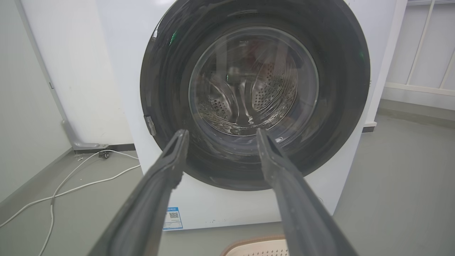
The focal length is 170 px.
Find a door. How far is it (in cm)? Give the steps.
Pixel: (341, 89)
Edges: (140, 95), (367, 95)
Span in pixels = 367 - 140 = 227 px
Real span ~ 49.0 cm
Distance = focal length * real span / span in pixels = 170 * 49.0 / 227 = 36.7 cm
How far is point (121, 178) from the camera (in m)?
0.904
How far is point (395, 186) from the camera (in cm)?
74.3
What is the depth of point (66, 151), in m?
1.020
